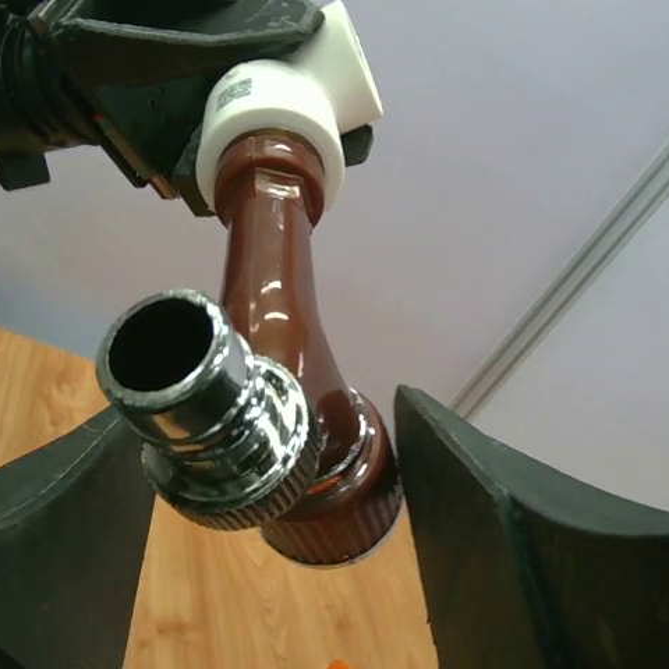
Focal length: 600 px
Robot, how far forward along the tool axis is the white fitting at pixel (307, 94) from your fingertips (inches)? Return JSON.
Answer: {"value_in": 2.3}
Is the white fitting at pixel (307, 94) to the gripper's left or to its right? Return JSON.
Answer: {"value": "right"}
